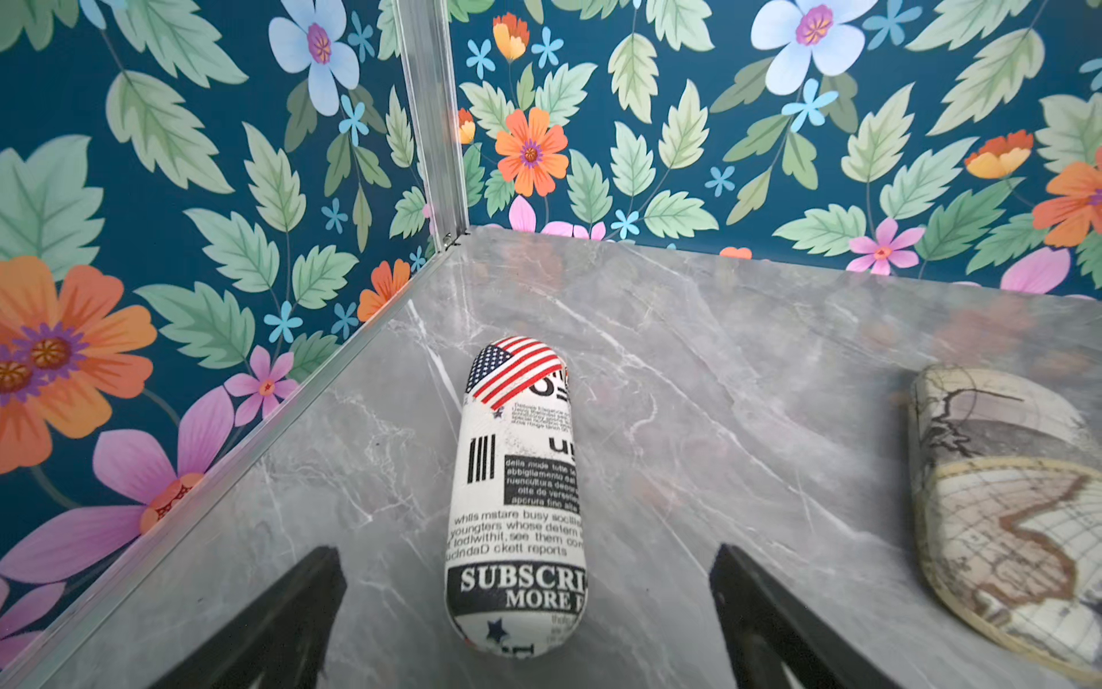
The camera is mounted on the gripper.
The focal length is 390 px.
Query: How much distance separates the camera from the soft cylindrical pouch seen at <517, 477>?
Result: 0.172 metres
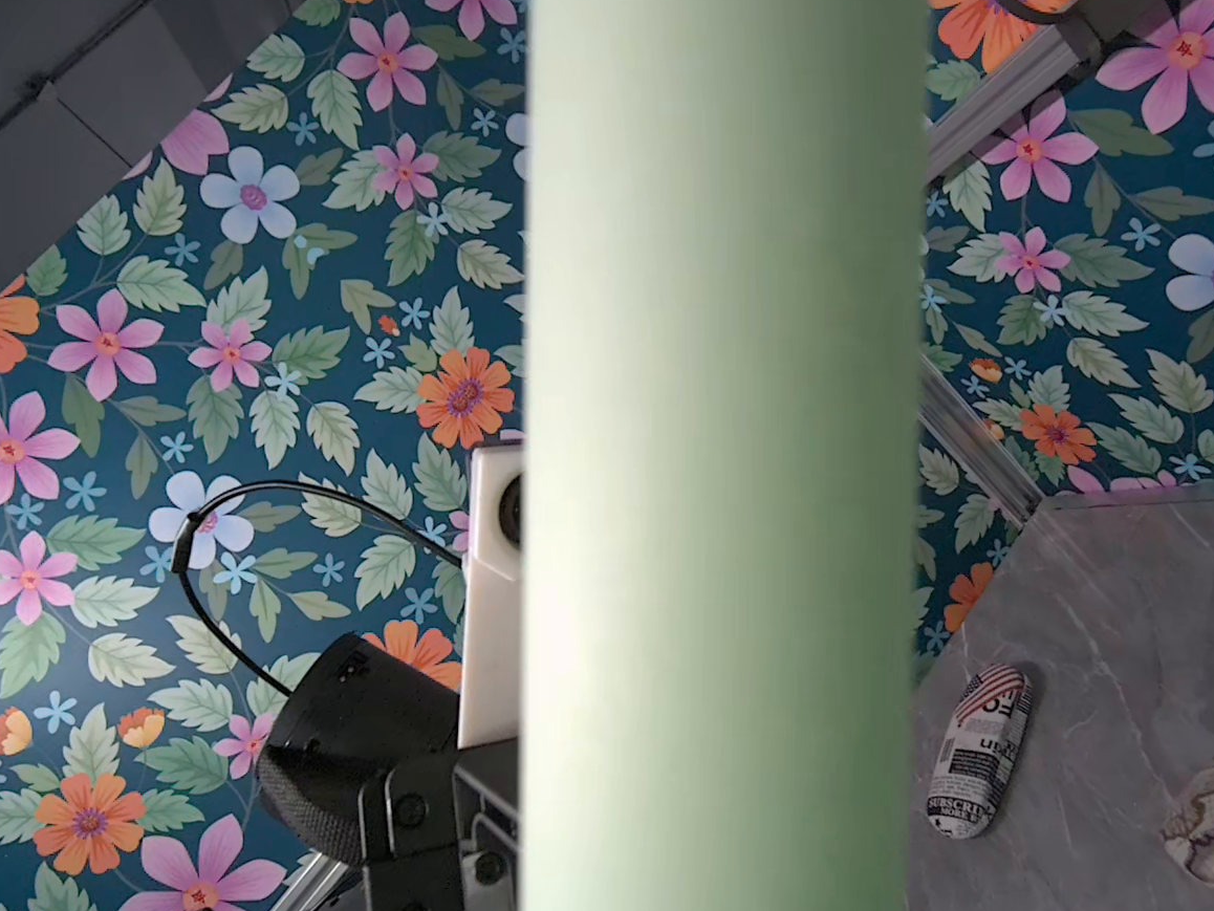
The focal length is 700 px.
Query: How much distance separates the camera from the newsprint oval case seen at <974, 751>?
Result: 0.624 metres
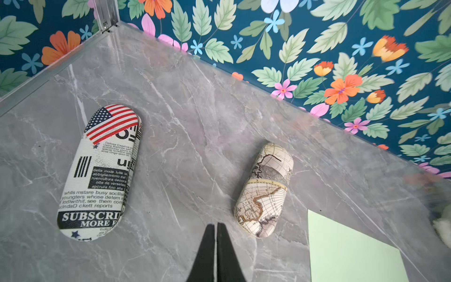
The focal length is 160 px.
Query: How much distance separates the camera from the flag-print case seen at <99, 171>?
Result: 0.184 metres
